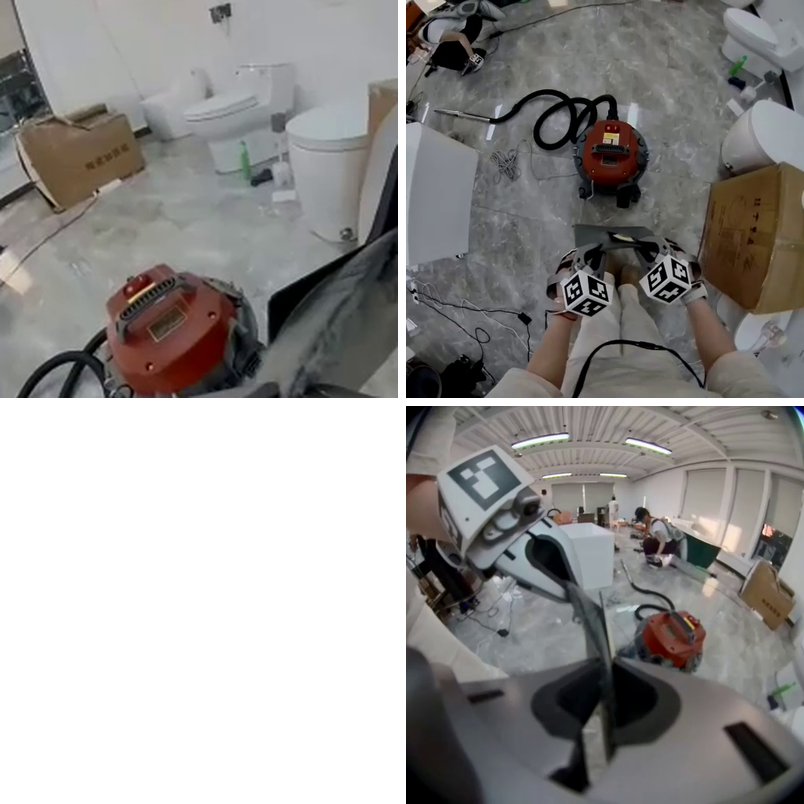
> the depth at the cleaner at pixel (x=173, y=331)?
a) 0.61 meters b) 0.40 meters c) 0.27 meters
b
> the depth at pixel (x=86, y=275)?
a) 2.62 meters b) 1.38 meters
b
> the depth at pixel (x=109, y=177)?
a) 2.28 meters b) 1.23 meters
a
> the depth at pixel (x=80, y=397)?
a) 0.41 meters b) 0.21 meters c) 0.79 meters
c
